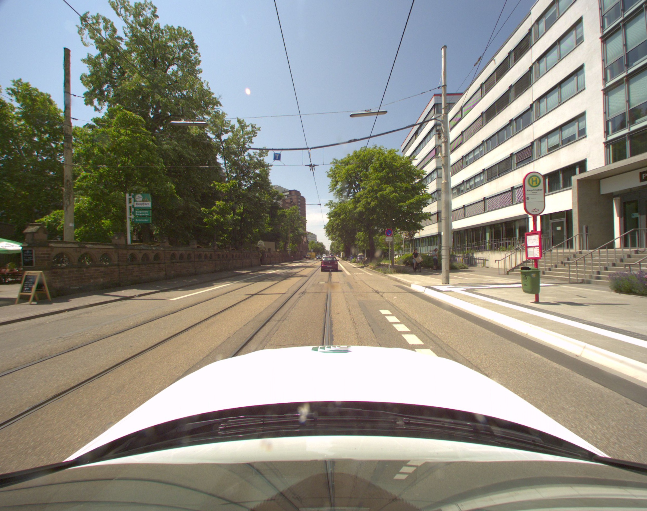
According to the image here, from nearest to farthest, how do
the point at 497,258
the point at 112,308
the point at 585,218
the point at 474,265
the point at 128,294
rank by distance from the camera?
the point at 112,308 < the point at 128,294 < the point at 585,218 < the point at 497,258 < the point at 474,265

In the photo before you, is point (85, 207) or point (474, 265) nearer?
point (85, 207)

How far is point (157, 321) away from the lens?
6.06m

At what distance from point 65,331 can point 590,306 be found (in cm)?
1221

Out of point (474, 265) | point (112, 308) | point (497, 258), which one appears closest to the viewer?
point (112, 308)

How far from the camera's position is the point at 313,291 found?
34.1ft

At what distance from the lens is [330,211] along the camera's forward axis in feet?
100

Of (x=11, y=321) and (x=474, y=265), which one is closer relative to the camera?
(x=11, y=321)

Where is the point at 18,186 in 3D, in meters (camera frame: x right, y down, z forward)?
(-32.38, -6.97, 25.33)

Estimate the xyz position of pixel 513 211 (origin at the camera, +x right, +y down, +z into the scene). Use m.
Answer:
(17.05, -3.83, 22.23)

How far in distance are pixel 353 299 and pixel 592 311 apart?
19.2ft

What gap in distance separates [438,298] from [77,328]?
1010 cm

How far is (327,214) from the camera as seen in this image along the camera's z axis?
99.2ft

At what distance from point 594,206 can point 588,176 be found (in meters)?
1.88

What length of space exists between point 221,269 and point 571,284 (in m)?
25.2

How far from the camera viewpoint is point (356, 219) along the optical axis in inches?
1130

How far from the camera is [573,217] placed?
14.1 m

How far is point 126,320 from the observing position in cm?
618

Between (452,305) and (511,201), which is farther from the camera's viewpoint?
(511,201)

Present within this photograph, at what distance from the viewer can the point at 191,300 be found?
28.7 feet

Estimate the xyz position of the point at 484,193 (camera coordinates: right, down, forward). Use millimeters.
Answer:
(17053, -6488, 26418)

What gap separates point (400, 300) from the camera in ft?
26.9

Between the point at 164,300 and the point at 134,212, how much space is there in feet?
27.4
